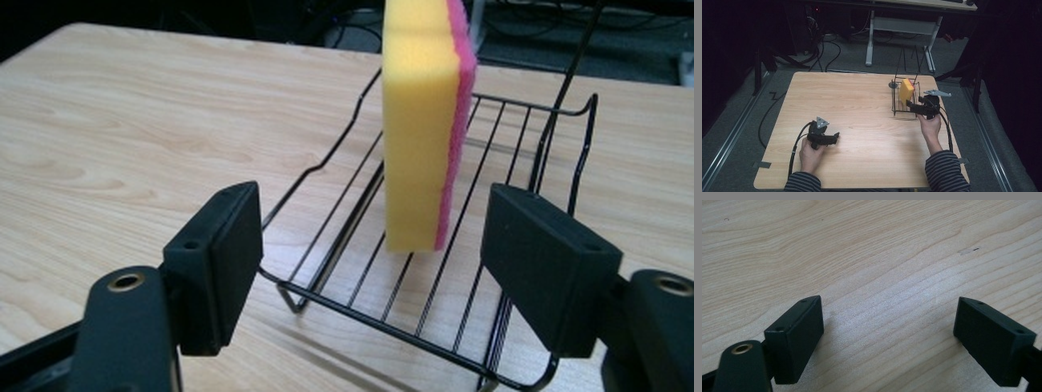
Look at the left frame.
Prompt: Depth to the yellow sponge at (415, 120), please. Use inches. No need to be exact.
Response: It's 5 inches away.

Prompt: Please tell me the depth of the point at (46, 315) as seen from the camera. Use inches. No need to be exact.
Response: Roughly 9 inches from the viewpoint.

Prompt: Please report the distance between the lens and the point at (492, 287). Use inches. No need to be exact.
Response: Maybe 9 inches.

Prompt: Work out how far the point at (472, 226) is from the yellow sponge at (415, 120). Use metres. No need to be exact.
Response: I get 0.14 metres.

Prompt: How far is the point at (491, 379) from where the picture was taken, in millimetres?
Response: 150 millimetres from the camera.

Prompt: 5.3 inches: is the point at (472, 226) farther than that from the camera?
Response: yes

